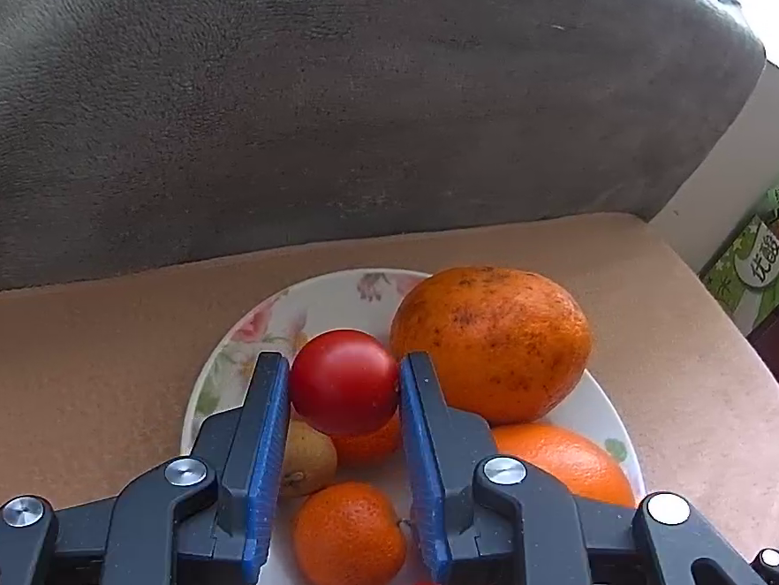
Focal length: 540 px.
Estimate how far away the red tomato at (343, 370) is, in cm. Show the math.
True span ≈ 2.4 cm
Edges: (343, 330), (343, 435)
Span in the image = 435 − 330 = 105 px
Distance from the camera = focal length × true span ÷ span in the image = 540 × 2.4 ÷ 105 = 12.3 cm
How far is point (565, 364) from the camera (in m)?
0.160
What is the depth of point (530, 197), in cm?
30.8
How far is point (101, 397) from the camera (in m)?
0.174
